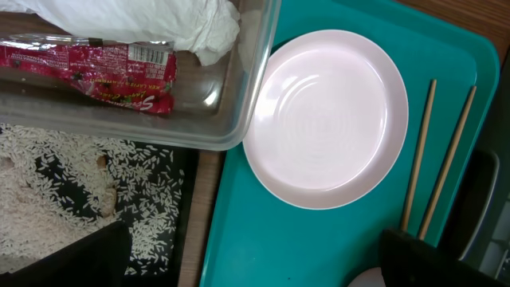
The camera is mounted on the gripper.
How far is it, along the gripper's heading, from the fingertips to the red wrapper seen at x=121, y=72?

6.2 in.

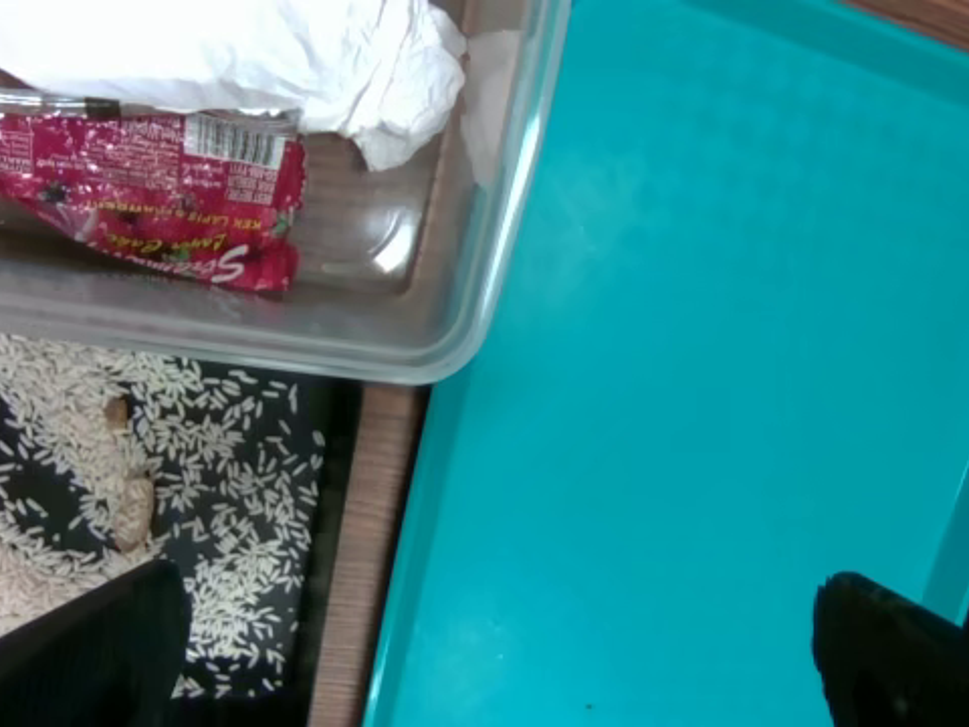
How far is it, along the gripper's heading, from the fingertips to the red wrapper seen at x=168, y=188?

6.3 in.

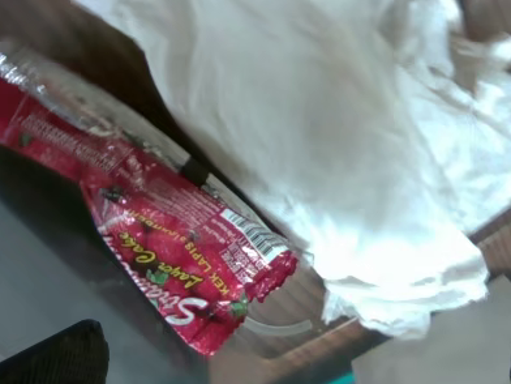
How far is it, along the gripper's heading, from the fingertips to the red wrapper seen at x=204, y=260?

3.1 in.

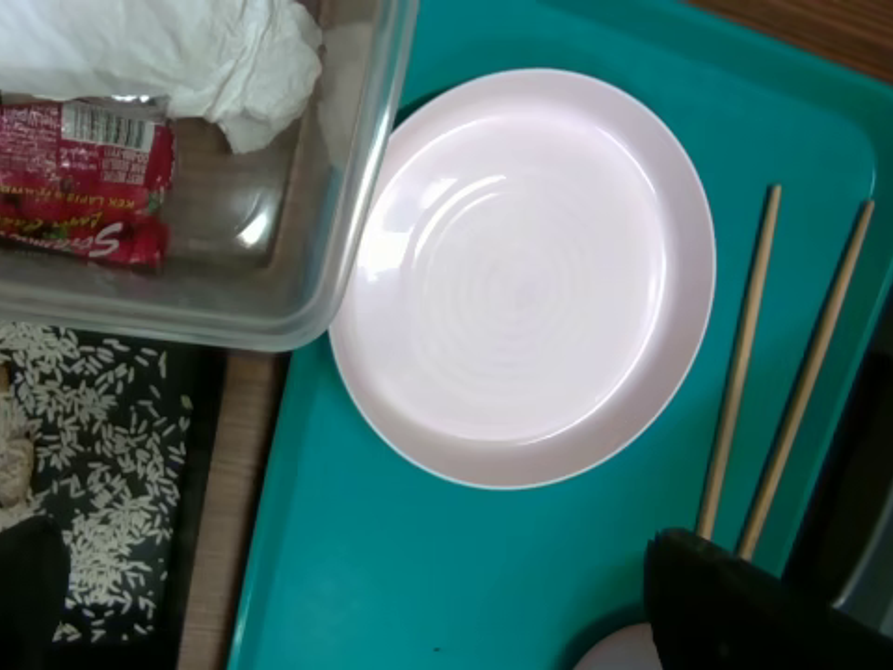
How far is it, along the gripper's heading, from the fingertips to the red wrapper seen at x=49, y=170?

6.3 in.

